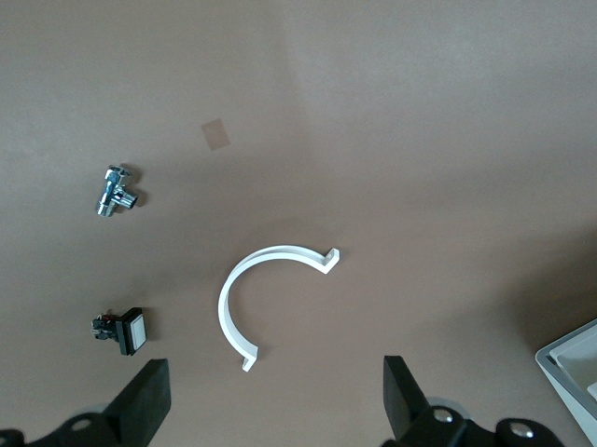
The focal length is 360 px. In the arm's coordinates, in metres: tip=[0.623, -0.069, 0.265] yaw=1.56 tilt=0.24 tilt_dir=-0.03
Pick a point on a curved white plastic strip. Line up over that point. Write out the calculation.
Curved white plastic strip: at (303, 255)
Going straight down, the gripper lands at: (293, 207)
Gap right in the image ~ 0.012 m
Gap up in the image ~ -0.054 m
Image right, in the arm's axes = (cos(yaw), sin(yaw)) = (cos(1.56), sin(1.56)) = (0.011, 1.000)
Image up, in the arm's axes = (-sin(yaw), cos(yaw)) = (-1.000, 0.011)
Move = gap right * image right + gap up * image up = 0.012 * (0.011, 1.000) + (-0.054) * (-1.000, 0.011) = (0.054, 0.011) m
Goal = tip + move = (0.623, -0.069) + (0.054, 0.011) = (0.677, -0.058) m
Length of the move = sqrt(0.054**2 + 0.011**2) = 0.055 m
Lined up already (within 0.02 m)? 0.055 >= 0.02, so no
